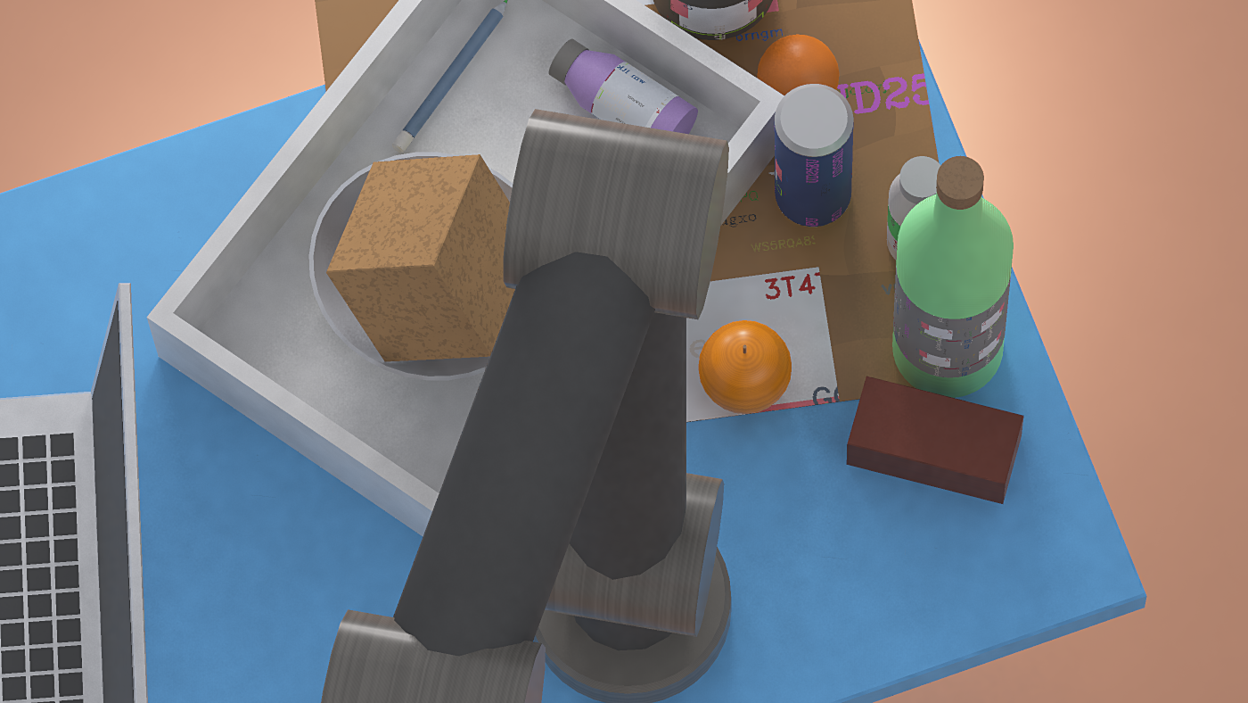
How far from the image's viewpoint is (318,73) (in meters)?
4.84

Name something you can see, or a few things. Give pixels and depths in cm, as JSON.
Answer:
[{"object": "ball", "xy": [798, 64], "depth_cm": 386.0}]

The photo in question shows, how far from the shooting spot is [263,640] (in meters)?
3.78

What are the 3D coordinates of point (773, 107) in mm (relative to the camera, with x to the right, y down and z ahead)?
(102, -166, 3829)

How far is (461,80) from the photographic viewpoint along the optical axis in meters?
3.92

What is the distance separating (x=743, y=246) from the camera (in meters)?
3.87

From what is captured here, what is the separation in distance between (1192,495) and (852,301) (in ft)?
2.94

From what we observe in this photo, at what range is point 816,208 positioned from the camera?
3.84 metres

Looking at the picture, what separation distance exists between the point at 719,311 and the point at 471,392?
180 millimetres

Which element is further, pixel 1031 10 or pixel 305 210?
pixel 1031 10

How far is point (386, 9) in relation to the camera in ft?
12.94

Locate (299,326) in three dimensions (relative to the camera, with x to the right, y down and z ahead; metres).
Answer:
(-0.223, -0.017, 3.859)

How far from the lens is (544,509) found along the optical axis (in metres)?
3.18

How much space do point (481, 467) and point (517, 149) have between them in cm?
75.1

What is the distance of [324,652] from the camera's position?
3779 mm

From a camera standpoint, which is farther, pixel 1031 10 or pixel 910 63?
pixel 1031 10

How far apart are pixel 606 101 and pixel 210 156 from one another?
0.28 m
